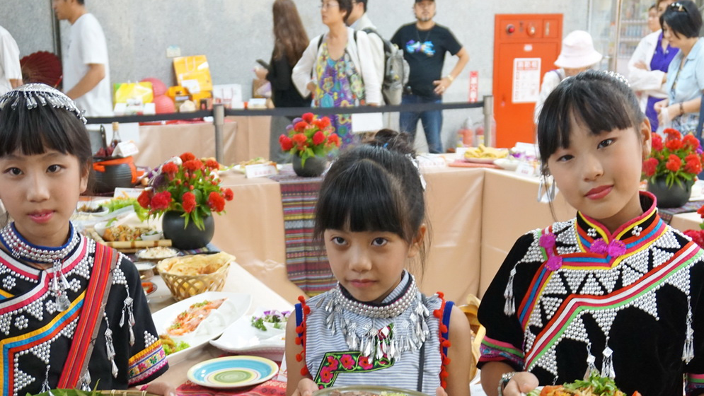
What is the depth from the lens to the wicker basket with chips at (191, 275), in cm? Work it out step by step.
Opposite edges: (159, 273), (234, 258)
True size across the view ≈ 24.8 cm
Size in the image = √((234 - 159)² + (273 - 258)²) = 76 px
Focal length ≈ 780 px
Distance = focal length · true size / size in the image = 780 · 24.8 / 76 = 254.5 cm
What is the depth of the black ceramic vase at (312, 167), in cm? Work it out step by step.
Opposite edges: (292, 160), (327, 162)
True size across the view ≈ 19.6 cm
Size in the image = √((327 - 292)² + (162 - 160)²) = 35 px
Distance = focal length · true size / size in the image = 780 · 19.6 / 35 = 436.8 cm
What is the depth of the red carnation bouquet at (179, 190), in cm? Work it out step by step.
Opposite edges: (192, 153), (148, 214)
True size across the view ≈ 29.0 cm
Size in the image = √((192 - 148)² + (214 - 153)²) = 75 px
Distance = focal length · true size / size in the image = 780 · 29.0 / 75 = 301.6 cm
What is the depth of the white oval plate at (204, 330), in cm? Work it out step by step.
Opposite edges: (160, 336), (248, 294)
True size across the view ≈ 27.3 cm
Size in the image = √((248 - 160)² + (336 - 294)²) = 98 px
Distance = focal length · true size / size in the image = 780 · 27.3 / 98 = 217.3 cm
